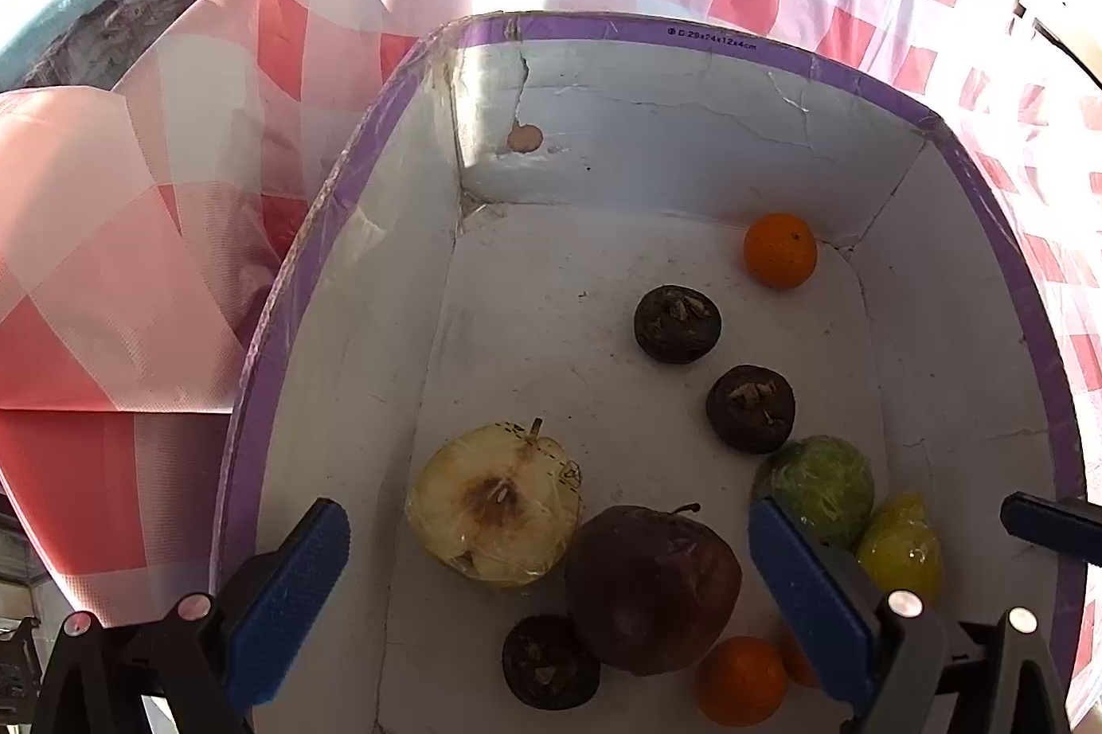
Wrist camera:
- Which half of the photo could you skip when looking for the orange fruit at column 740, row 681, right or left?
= left
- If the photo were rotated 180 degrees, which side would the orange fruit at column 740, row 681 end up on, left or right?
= left
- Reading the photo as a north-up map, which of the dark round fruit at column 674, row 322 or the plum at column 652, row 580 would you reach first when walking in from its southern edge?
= the plum
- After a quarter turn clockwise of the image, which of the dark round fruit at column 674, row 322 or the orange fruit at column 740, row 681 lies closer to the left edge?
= the orange fruit
